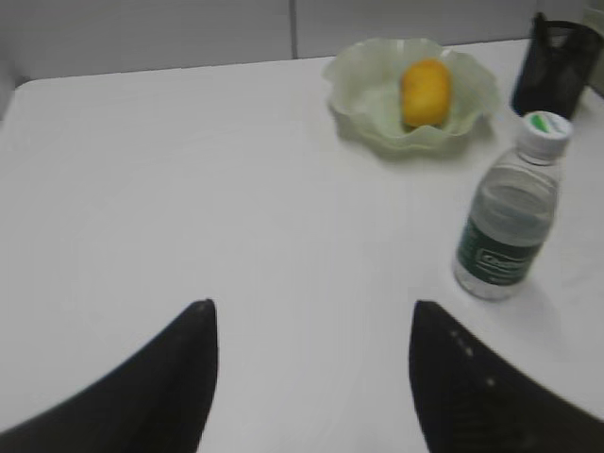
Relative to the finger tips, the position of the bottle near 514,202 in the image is higher.
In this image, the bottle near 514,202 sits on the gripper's right.
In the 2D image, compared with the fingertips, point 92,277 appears higher.
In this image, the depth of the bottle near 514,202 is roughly 33.5 cm.
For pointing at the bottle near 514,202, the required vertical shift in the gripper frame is down.
